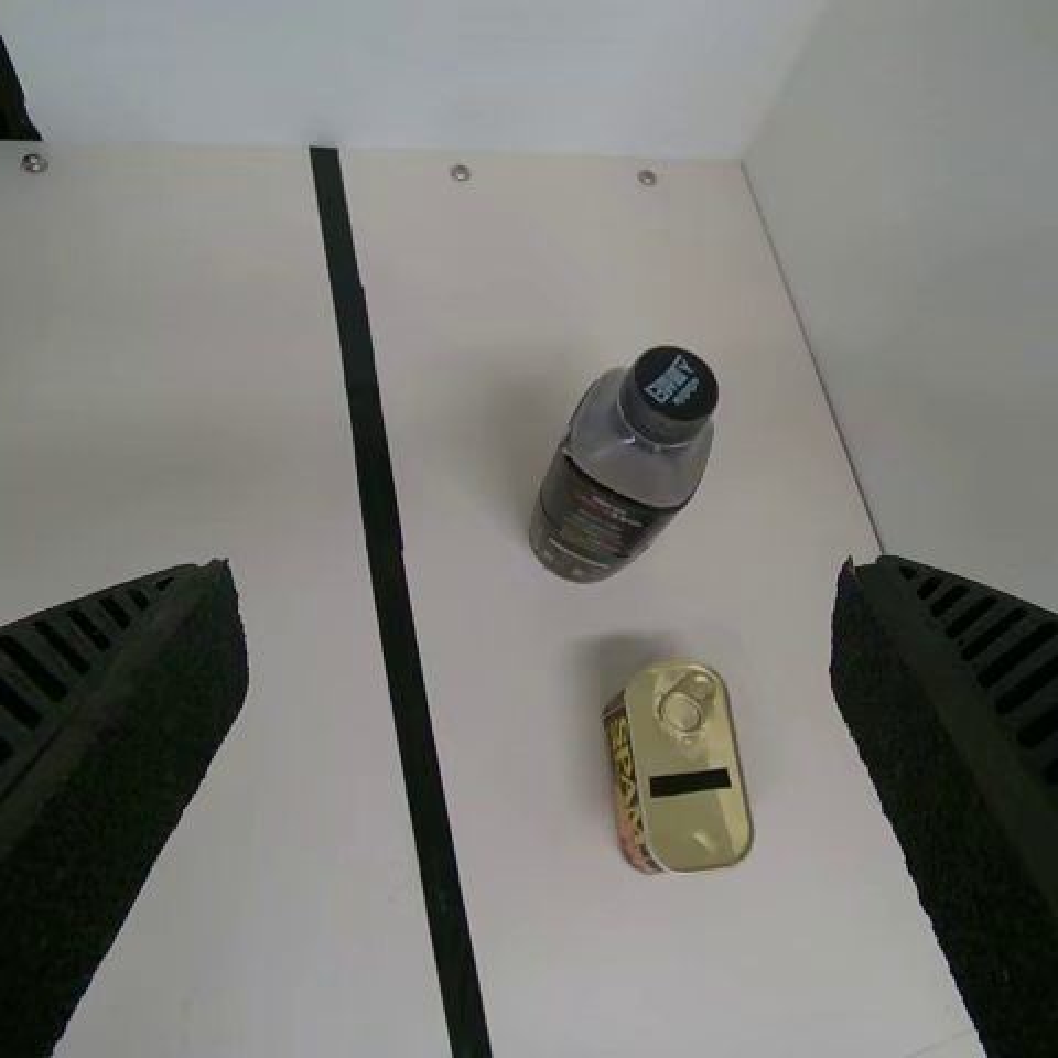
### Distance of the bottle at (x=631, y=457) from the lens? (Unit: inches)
Roughly 15 inches.

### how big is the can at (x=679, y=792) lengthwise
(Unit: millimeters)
around 100 millimeters

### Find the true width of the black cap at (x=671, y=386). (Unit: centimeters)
It measures about 4 centimeters.

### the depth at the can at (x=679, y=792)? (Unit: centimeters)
Around 42 centimeters.

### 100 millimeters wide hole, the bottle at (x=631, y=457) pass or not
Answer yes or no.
yes

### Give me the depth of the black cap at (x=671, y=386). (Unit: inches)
Roughly 14 inches from the viewpoint.

